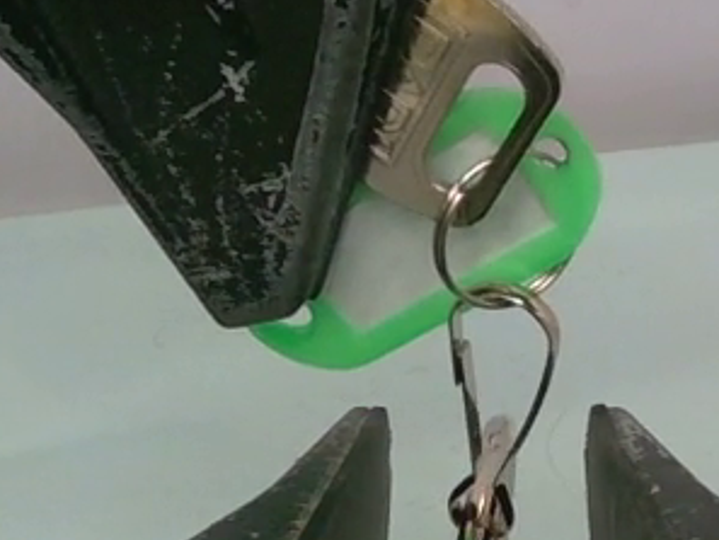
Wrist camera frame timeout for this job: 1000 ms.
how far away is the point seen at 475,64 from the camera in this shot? 4.0 inches.
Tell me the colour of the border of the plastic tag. The tag's border is bright green.
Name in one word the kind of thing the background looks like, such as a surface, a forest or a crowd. Surface
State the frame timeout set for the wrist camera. The wrist camera frame timeout is 1000 ms.
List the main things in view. Key, tag, metal rings, clasp, gripper fingers
